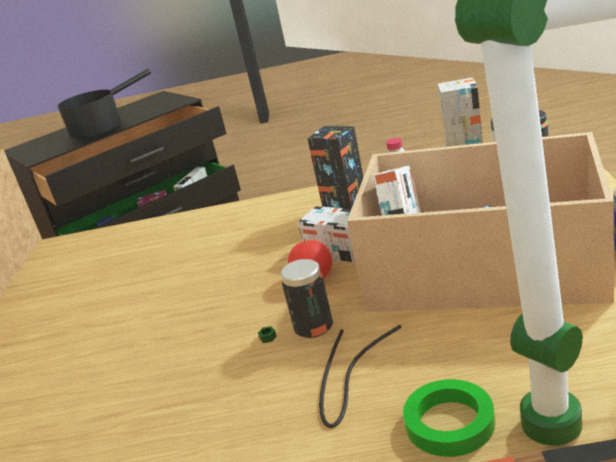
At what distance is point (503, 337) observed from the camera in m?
1.017

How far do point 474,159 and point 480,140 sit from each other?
289 millimetres

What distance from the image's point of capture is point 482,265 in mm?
1055

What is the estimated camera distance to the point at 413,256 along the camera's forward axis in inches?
42.34

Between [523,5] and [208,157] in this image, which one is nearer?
[523,5]

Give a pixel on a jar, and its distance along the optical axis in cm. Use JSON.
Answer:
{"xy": [306, 298], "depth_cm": 107.4}

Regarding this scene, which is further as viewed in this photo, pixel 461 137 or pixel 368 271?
pixel 461 137

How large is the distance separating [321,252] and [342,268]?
0.256 ft

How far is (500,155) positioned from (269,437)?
499 millimetres

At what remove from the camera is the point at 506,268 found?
3.439ft

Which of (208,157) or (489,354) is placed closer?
(489,354)

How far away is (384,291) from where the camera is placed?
1119mm

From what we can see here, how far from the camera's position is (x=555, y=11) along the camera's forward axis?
60.0cm

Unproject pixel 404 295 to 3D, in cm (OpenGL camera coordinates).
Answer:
(15.4, -10.3, -111.5)

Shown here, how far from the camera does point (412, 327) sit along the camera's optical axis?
1.084 meters

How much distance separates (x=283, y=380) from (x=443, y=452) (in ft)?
0.924

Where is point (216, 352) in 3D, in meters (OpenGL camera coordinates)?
(-0.147, -0.196, -1.134)

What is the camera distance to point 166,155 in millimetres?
2494

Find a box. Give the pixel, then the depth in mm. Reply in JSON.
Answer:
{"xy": [396, 192], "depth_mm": 1131}
